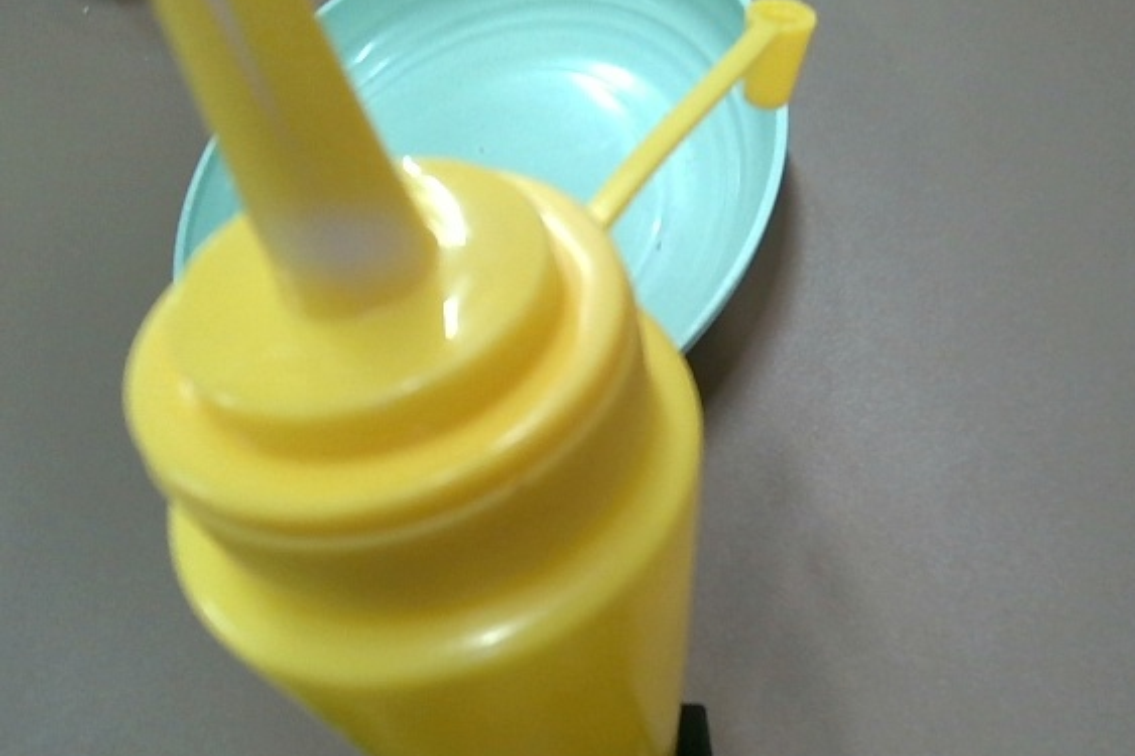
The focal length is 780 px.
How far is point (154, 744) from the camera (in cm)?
22.7
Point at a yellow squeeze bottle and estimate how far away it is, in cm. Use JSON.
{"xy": [410, 408], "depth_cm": 4.9}
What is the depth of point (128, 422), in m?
0.271
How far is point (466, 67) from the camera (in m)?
0.274
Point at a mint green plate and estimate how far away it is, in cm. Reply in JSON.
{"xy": [539, 79], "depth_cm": 26.5}
